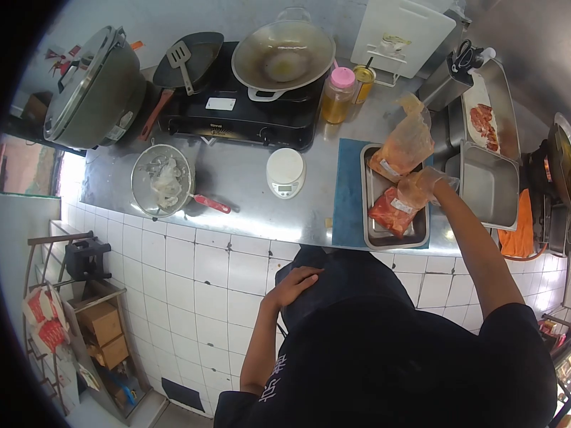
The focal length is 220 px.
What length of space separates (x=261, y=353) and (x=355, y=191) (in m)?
0.536

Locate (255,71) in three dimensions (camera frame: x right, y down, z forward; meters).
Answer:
(-0.101, -0.391, 0.515)

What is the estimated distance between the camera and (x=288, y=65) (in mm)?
532

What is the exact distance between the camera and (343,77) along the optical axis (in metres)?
0.435

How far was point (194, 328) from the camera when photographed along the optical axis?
1633 mm

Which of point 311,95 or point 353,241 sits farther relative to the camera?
point 353,241

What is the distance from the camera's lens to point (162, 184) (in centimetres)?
57.8

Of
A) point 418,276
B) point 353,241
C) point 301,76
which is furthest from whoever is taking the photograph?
point 418,276

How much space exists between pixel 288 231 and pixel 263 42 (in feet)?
1.928

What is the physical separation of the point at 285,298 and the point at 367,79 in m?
0.651

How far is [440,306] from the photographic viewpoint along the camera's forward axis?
1.327 meters

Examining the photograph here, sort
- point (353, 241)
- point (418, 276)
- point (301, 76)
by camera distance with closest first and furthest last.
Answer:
point (301, 76), point (353, 241), point (418, 276)

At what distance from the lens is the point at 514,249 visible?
0.546 m

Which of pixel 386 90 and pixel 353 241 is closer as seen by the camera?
pixel 353 241

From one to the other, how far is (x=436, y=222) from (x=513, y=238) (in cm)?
45.1

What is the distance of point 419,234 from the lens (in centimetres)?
57.9

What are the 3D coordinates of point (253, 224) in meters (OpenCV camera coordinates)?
(-0.102, 0.033, 0.689)

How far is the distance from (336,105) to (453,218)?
42.6cm

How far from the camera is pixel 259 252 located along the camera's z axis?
1554 millimetres

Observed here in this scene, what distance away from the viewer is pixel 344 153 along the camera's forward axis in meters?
0.642

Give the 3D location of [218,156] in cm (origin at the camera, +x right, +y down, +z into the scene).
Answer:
(-23.9, -19.6, 72.1)

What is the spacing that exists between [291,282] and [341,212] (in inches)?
10.30
